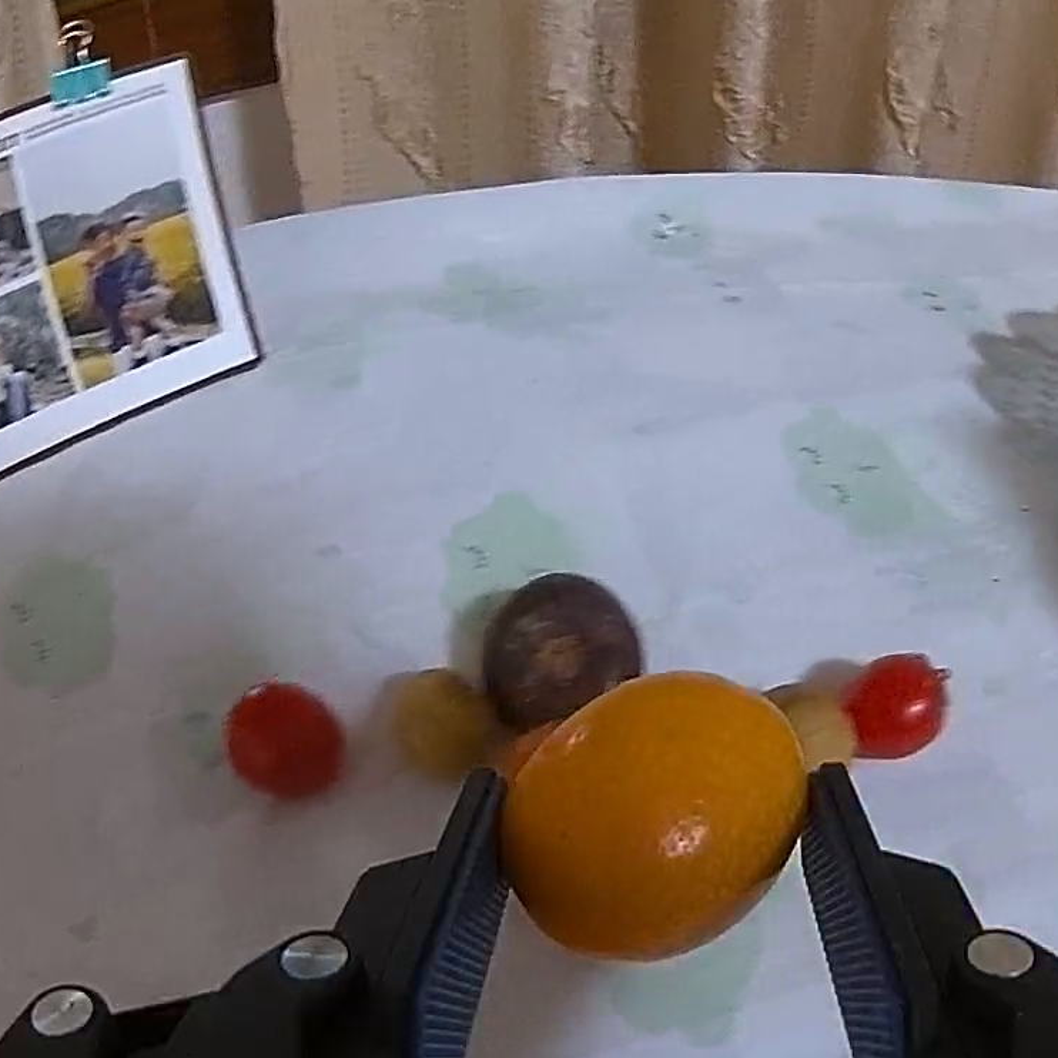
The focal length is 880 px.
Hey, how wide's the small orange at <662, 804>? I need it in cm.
4.2
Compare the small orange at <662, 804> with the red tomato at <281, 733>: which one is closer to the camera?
small orange
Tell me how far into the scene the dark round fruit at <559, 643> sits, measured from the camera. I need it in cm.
21.3
